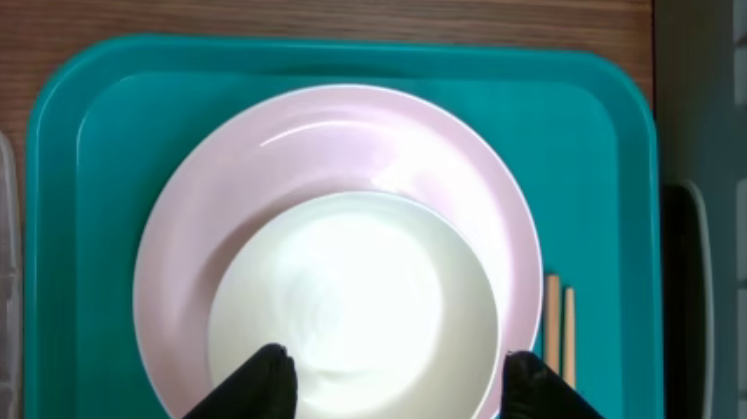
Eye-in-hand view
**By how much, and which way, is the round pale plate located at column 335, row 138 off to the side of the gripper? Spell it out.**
thirty millimetres left

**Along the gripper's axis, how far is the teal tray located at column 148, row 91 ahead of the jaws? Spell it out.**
one hundred seventy-seven millimetres

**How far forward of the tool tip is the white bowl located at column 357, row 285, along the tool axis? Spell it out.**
one hundred forty-nine millimetres

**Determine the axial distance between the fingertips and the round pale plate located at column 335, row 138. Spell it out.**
one hundred seventy-seven millimetres

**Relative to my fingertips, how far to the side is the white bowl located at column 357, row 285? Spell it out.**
twenty millimetres left

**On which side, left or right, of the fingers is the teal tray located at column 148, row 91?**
left

